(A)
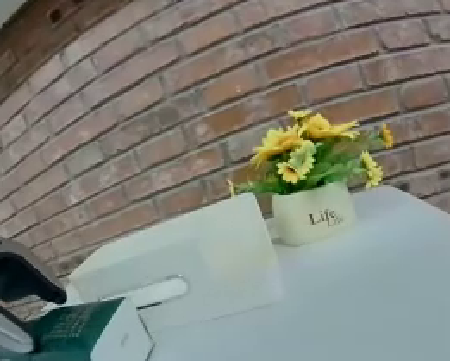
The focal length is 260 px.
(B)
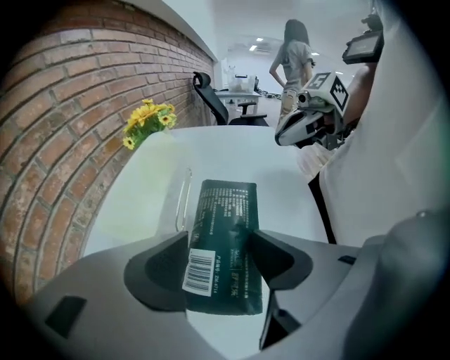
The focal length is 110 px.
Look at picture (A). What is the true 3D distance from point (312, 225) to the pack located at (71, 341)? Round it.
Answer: Straight line: 34cm.
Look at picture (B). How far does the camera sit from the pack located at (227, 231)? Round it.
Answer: Looks like 9cm.
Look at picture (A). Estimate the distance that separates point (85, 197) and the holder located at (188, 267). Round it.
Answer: Estimated: 46cm.
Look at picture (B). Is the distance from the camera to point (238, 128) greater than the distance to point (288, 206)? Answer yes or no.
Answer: Yes
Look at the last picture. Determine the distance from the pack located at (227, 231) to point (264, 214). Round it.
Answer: My estimate is 13cm.
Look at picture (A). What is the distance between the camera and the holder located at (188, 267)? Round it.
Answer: Depth: 26cm.
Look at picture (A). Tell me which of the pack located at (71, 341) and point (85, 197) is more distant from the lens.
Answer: Point (85, 197) sits farther back.
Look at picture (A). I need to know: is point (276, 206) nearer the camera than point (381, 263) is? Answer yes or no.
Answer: No
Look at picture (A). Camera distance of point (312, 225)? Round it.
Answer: I'd say 38cm.
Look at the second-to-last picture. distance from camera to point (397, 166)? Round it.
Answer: I'd estimate 52cm.
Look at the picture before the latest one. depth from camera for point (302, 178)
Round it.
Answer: I'd estimate 35cm.
